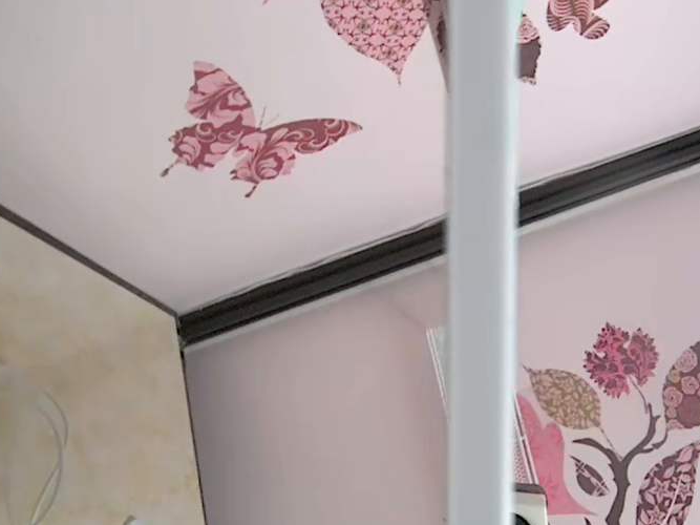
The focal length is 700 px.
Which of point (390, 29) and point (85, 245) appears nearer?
point (390, 29)

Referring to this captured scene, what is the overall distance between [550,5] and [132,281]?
0.540 metres

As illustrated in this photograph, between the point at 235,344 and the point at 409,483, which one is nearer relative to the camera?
the point at 409,483

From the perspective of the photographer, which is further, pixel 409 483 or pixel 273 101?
pixel 409 483

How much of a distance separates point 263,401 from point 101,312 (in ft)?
0.828

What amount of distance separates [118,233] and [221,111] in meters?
0.195

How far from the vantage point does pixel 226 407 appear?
928mm

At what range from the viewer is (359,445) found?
859 millimetres

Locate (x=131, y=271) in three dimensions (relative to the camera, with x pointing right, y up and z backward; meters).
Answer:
(-0.234, -0.010, -0.836)

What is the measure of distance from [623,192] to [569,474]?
337 mm

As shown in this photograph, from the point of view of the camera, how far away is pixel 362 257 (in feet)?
3.027

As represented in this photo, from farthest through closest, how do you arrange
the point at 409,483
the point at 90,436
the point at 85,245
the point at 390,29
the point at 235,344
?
1. the point at 235,344
2. the point at 409,483
3. the point at 85,245
4. the point at 90,436
5. the point at 390,29

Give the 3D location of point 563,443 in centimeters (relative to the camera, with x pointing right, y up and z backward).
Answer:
(25.1, -19.7, -78.4)

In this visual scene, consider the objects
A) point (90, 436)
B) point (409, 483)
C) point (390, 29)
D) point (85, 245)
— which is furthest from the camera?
point (409, 483)

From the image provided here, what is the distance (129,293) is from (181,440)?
0.159 m

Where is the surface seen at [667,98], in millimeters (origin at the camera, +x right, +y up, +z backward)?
(371, 179, -775)

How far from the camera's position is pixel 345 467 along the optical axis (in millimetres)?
854

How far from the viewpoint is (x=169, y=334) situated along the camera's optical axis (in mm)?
865

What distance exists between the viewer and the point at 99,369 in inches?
27.58

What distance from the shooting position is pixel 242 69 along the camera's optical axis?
2.022ft

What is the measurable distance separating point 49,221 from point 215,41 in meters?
0.258

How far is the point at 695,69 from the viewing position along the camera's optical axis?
74.3 cm

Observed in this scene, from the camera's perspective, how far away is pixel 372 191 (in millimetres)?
817
